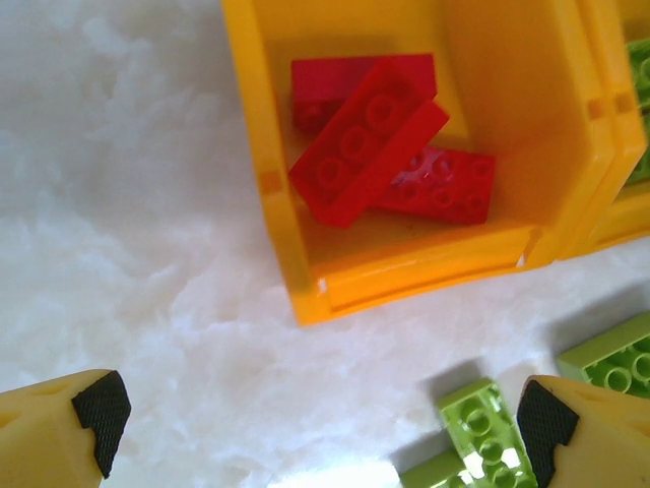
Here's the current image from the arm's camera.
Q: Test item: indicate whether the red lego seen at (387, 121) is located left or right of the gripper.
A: right
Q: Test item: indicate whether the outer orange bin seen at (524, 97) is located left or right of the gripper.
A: right
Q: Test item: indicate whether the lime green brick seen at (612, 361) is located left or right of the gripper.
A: right
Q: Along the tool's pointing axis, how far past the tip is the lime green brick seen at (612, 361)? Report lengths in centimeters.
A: 8.4 centimeters
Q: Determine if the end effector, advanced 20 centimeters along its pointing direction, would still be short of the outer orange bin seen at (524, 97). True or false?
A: false
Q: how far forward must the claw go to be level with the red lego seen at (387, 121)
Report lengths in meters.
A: 0.093 meters
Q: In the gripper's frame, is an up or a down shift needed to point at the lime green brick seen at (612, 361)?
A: down
